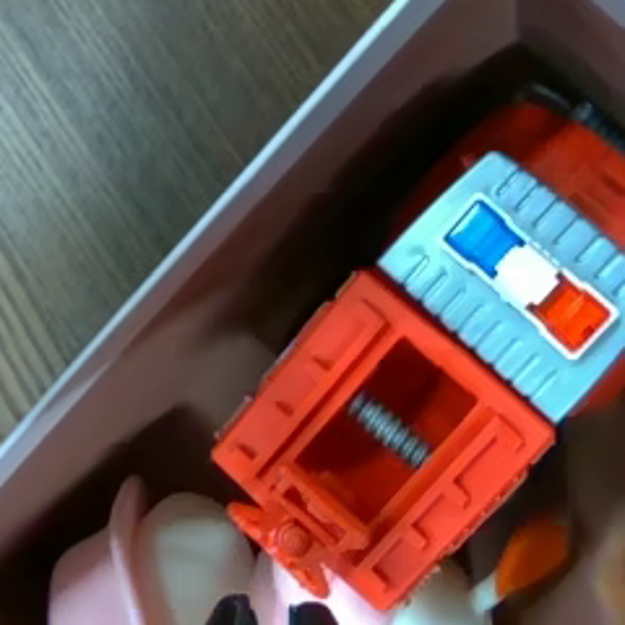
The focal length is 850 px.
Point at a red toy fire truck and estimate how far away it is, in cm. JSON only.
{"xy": [532, 290], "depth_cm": 13.5}
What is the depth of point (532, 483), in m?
0.208
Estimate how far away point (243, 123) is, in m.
0.222
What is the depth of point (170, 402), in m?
0.207
